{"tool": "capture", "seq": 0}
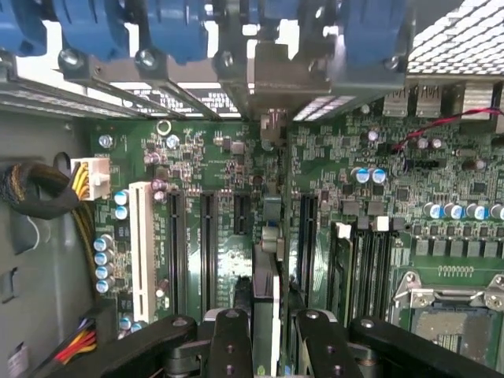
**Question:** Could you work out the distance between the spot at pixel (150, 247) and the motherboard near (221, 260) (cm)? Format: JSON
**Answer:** {"result_cm": 4.5}

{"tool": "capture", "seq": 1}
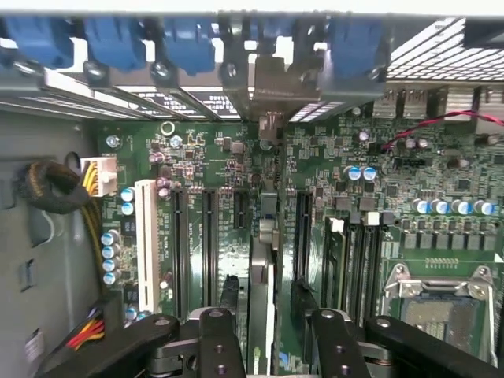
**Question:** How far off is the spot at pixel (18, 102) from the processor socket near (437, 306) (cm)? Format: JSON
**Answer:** {"result_cm": 26.0}

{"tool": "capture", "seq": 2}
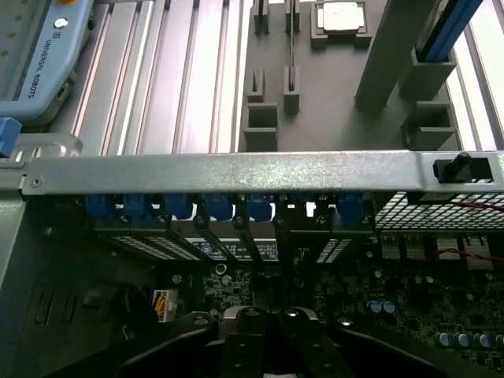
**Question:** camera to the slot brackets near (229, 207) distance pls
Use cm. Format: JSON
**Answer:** {"result_cm": 14.7}

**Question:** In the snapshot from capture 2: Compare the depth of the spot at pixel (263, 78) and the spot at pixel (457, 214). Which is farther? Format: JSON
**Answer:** {"result": "spot at pixel (263, 78)"}

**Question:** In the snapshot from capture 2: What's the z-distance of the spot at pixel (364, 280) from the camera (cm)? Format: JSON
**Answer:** {"result_cm": 24.0}

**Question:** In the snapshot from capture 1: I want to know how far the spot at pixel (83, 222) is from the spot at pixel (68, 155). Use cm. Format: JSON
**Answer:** {"result_cm": 4.5}

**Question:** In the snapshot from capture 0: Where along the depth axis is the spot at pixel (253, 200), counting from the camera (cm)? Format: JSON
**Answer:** {"result_cm": 19.2}

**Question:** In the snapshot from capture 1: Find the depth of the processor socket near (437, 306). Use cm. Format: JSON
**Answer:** {"result_cm": 21.0}

